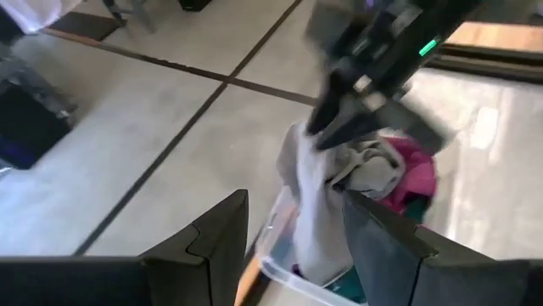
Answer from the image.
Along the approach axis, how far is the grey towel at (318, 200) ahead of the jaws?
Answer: Approx. 17.0 cm
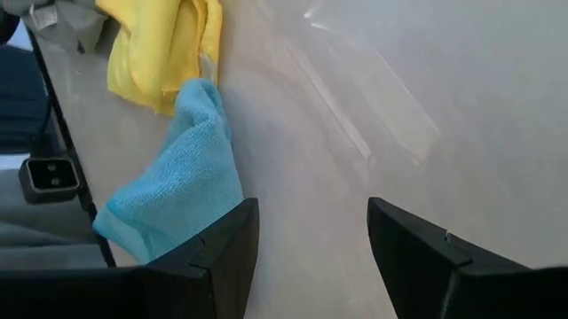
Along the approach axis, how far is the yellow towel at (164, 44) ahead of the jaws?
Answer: Approx. 16.0 cm
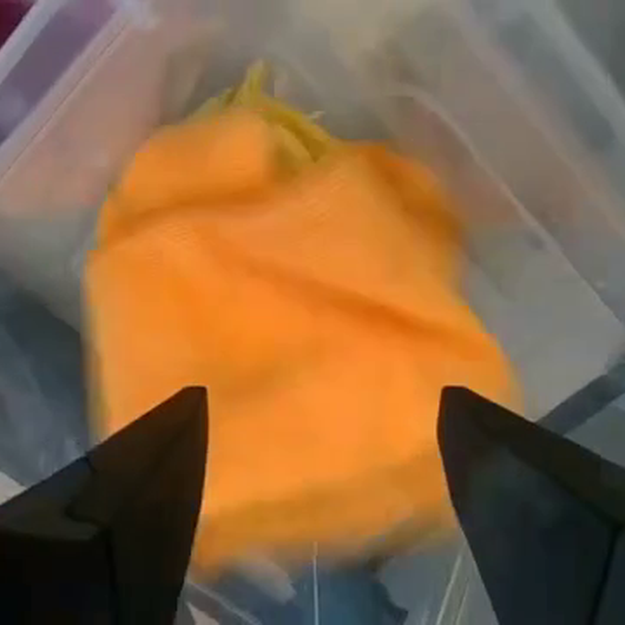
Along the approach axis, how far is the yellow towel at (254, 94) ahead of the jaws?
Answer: Approx. 16.3 cm
